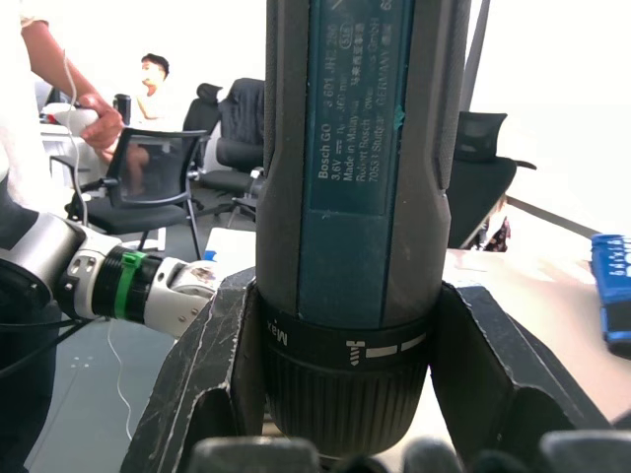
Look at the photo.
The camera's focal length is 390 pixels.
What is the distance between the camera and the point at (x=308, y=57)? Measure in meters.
Looks like 0.062 meters.
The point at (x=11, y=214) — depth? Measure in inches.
I'd estimate 11.5 inches.
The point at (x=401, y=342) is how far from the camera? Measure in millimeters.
I'd say 74 millimeters.
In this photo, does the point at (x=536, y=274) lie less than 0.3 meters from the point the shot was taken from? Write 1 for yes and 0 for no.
0
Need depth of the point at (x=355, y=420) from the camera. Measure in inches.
That's 3.1 inches.
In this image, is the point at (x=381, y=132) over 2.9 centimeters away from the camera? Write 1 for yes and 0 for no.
1
